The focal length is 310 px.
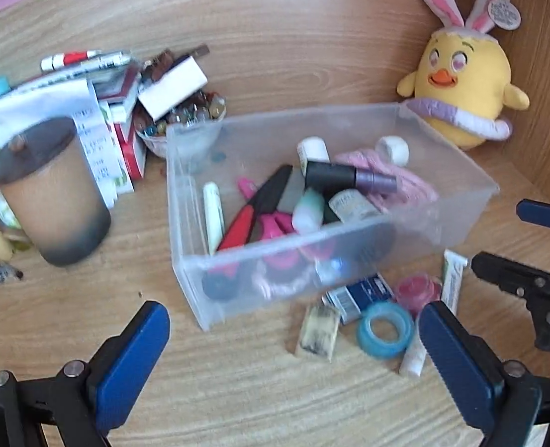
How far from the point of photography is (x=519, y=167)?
1.154 feet

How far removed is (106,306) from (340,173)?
0.749 feet

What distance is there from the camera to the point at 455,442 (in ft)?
0.446

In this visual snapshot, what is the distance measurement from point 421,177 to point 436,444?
266 mm

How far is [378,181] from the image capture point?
10.14 inches

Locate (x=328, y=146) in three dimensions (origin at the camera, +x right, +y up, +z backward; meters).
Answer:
(0.059, 0.085, -0.323)

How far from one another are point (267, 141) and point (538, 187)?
39.8cm

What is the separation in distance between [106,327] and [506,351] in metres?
0.319

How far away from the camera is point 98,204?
0.250 metres

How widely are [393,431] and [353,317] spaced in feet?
0.289

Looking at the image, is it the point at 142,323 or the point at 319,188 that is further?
the point at 319,188

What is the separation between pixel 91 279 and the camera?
23.3 cm

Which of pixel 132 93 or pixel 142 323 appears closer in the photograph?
pixel 142 323

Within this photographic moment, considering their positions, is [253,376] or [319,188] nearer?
[253,376]

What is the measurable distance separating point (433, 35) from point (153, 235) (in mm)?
446

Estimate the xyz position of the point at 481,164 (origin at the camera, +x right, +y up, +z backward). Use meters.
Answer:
(0.296, 0.084, -0.361)

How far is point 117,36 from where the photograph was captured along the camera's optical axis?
28.2 cm

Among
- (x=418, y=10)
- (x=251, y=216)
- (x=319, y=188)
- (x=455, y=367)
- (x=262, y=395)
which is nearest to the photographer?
(x=455, y=367)

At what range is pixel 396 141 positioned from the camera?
1.032 feet

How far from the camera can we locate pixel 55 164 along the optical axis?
18.3cm

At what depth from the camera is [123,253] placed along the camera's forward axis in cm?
25.5

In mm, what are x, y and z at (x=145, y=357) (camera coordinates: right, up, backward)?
(-43, -43, -86)

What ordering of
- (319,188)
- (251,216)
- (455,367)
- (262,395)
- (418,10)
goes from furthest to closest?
(418,10), (319,188), (251,216), (262,395), (455,367)
